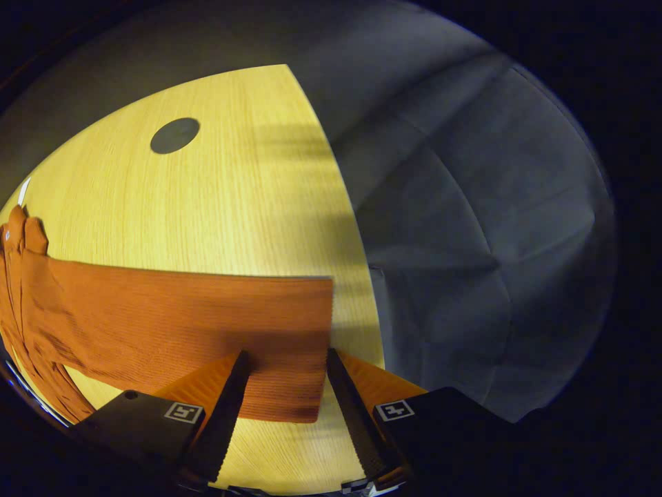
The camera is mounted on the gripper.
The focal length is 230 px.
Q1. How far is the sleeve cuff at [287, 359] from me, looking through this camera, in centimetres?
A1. 12.1 centimetres.

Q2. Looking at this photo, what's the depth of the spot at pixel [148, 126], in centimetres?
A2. 14.5 centimetres.

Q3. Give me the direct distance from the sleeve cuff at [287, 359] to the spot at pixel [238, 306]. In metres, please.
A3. 0.049 metres.

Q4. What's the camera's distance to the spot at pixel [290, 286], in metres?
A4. 0.132 metres.

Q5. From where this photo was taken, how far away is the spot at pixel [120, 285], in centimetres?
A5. 10.6 centimetres.

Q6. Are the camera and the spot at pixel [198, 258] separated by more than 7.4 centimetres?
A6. Yes.

